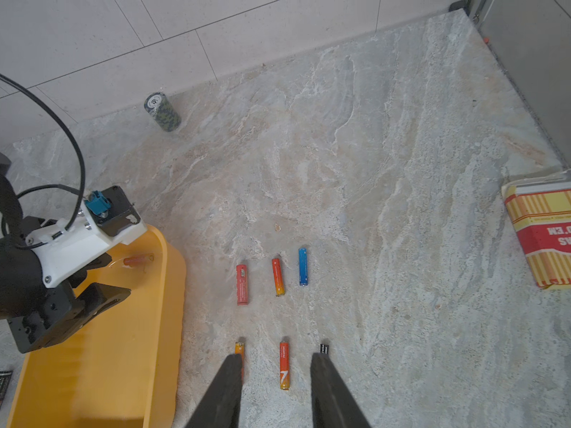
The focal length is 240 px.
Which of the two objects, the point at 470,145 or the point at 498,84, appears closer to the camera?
the point at 470,145

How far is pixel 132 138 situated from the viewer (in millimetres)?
460

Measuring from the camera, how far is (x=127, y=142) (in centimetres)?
45.8

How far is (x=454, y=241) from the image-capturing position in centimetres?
28.6

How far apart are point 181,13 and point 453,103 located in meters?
0.442

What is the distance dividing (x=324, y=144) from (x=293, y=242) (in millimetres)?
151

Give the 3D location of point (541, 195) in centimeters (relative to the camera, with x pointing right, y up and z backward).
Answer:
(27.5, 1.8, -27.2)

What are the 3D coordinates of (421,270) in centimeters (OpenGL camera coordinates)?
(15.6, -6.1, -28.0)

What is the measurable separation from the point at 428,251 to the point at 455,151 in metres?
0.136

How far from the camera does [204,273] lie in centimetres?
32.7

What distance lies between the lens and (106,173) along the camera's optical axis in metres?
0.439

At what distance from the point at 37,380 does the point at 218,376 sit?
1.115 ft

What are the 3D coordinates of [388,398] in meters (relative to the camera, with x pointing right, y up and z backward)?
(0.103, -0.174, -0.238)

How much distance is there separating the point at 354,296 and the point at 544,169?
26.5 cm

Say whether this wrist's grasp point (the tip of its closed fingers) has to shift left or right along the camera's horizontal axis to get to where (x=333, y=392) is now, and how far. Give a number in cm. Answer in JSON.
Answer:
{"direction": "right", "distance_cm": 1.8}

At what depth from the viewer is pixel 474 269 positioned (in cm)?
27.2

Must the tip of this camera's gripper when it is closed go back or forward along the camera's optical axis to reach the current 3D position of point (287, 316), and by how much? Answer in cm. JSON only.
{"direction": "forward", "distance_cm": 19.3}

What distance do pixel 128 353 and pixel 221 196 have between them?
234 mm

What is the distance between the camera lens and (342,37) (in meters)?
0.465

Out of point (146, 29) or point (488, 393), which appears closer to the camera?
point (488, 393)

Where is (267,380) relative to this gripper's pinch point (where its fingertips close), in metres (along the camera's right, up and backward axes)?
(-0.018, -0.120, -0.170)

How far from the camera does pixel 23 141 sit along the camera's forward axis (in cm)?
53.2

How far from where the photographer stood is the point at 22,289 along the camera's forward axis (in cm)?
19.1

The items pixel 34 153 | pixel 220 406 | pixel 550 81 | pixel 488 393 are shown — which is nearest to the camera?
pixel 220 406

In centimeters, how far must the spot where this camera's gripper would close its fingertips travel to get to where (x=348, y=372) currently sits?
20.3

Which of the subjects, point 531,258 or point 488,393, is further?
point 531,258

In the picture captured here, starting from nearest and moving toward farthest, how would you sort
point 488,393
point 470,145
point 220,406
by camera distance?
point 220,406
point 488,393
point 470,145
